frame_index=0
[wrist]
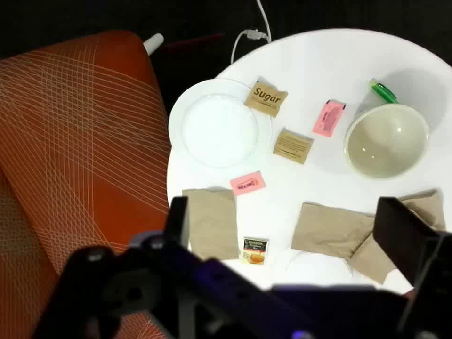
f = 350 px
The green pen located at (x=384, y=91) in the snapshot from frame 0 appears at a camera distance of fifty-eight centimetres.
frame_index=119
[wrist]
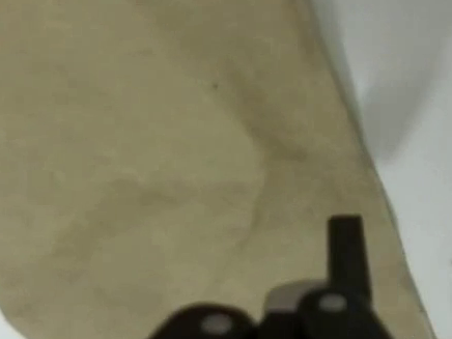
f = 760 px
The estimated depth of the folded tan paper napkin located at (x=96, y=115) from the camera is eighteen centimetres.
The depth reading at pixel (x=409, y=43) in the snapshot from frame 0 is fifty-six centimetres.
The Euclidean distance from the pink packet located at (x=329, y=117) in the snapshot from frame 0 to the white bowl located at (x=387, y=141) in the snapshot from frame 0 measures eleven centimetres.
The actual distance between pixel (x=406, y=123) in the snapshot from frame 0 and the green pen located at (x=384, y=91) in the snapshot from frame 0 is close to seven centimetres.
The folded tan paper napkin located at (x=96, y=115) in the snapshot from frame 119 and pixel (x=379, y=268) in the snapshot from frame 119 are eight centimetres apart.
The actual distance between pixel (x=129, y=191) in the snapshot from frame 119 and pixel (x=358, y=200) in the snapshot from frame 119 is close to six centimetres.
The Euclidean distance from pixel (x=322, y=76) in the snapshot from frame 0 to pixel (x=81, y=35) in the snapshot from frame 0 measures one hundred centimetres.
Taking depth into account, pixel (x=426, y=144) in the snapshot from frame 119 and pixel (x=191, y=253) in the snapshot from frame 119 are seven centimetres apart.
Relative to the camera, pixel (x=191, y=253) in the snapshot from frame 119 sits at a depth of twenty centimetres.
